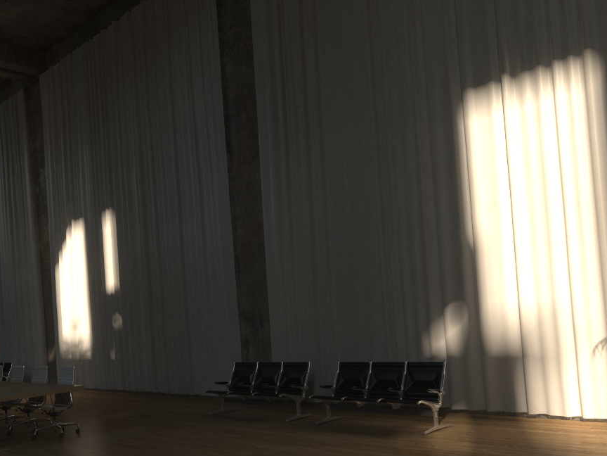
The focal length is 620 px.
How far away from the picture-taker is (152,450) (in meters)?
7.47

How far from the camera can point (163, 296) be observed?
1346cm

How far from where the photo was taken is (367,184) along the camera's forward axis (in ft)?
31.8

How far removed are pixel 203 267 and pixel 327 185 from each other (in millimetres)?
3502

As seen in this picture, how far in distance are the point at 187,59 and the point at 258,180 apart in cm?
327

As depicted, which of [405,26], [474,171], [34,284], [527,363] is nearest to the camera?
[527,363]

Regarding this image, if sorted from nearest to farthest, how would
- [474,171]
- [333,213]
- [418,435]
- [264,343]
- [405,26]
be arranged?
1. [418,435]
2. [474,171]
3. [405,26]
4. [333,213]
5. [264,343]

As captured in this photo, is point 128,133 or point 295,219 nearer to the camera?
point 295,219

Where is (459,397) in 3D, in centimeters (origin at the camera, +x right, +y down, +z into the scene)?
(218, 234, 834)

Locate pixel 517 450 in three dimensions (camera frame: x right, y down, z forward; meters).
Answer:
(2.20, 2.28, 6.09)

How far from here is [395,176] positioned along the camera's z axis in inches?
367

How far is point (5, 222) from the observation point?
19318 mm

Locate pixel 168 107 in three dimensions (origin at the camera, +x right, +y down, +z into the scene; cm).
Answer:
(-285, -252, 1355)

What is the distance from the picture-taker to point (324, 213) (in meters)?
10.2

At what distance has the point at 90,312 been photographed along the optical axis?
51.1 feet

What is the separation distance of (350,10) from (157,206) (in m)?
6.09

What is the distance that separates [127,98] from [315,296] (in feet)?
24.0

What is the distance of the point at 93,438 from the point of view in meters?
8.64

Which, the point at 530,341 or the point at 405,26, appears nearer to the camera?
the point at 530,341

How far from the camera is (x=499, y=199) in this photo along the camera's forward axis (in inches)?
321

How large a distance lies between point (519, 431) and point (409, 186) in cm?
381

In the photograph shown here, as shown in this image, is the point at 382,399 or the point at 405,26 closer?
the point at 382,399

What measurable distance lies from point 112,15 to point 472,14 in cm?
995
